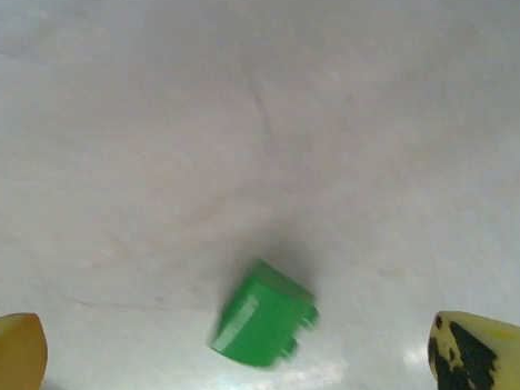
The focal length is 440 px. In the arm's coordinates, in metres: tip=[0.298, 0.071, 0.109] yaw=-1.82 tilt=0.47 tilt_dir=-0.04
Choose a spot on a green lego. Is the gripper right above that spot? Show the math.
Green lego: pixel (260, 320)
Going straight down, the gripper lands at: (258, 252)
Offset right in the picture ≈ 0.002 m
Offset up in the picture ≈ -0.021 m
Picture right, in the arm's axes = (cos(yaw), sin(yaw)) = (cos(-1.82), sin(-1.82)) = (-0.247, -0.969)
Picture up, in the arm's axes = (-sin(yaw), cos(yaw)) = (0.969, -0.247)
Move = offset right × picture right + offset up × picture up = 0.002 × (-0.247, -0.969) + (-0.021) × (0.969, -0.247) = (-0.021, 0.003) m
New position = tip + move = (0.298, 0.071) + (-0.021, 0.003) = (0.277, 0.074) m
Length of the move = √((-0.021)² + 0.003²) = 0.021 m
Lined up (within 0.02 m)? 0.021 ≥ 0.02, so no
